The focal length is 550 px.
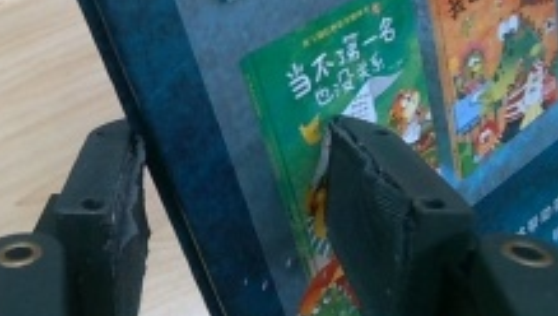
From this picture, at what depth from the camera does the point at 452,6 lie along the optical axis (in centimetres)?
12.3

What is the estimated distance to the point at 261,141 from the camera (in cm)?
9.6

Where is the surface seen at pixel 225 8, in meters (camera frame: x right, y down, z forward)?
(-0.009, -0.024, 0.087)

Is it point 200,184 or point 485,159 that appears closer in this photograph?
point 200,184

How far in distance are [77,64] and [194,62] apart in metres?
0.289

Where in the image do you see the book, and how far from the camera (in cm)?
(454, 80), 13.1 cm

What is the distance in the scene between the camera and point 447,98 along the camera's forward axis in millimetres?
131

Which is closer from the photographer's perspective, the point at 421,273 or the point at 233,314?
the point at 421,273

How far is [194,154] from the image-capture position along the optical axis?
89 millimetres

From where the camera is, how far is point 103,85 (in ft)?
1.112

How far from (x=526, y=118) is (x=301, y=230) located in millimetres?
82

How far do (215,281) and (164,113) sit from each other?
0.104 ft

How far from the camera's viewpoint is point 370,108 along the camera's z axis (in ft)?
0.371

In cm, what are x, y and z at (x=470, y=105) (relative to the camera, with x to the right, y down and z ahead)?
(4.4, -1.2, 13.8)

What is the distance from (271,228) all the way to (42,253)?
4.6 centimetres

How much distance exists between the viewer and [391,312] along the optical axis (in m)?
0.082

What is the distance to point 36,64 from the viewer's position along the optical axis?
34.0 cm
